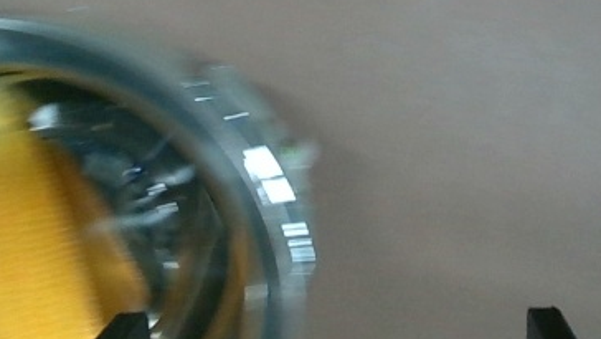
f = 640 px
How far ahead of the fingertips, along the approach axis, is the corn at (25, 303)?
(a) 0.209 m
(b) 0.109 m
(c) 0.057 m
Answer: (b)
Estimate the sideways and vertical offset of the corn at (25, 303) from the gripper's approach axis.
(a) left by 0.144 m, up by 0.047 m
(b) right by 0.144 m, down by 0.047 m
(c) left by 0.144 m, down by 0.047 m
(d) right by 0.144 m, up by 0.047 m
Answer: (c)
